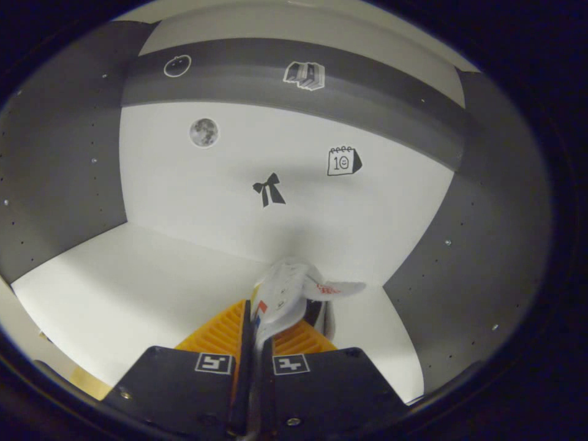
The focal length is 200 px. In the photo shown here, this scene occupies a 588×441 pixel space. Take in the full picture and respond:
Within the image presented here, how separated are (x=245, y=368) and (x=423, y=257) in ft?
0.871

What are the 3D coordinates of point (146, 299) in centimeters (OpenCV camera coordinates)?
(-15.2, 9.6, 14.7)

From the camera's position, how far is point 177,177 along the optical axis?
0.747 ft

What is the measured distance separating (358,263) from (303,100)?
0.856 feet

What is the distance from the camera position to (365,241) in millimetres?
265

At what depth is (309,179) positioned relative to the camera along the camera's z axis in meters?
0.227

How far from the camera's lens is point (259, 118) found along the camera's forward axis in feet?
0.622

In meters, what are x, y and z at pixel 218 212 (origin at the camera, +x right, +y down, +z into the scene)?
(-0.102, -0.013, 0.254)

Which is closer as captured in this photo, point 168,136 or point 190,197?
point 168,136

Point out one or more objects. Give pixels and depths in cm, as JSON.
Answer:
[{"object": "white shelf", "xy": [139, 288], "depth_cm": 15.6}, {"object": "back wall", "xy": [231, 176], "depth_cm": 22.7}]

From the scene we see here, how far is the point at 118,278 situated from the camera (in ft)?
0.496

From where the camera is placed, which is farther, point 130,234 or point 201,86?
point 130,234

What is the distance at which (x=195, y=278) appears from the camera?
0.211 metres

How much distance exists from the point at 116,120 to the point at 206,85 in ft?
0.523

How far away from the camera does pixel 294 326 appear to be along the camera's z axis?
4.21 inches

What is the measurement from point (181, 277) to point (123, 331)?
11.4cm

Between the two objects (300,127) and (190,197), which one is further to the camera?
(190,197)

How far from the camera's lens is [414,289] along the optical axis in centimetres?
22.2
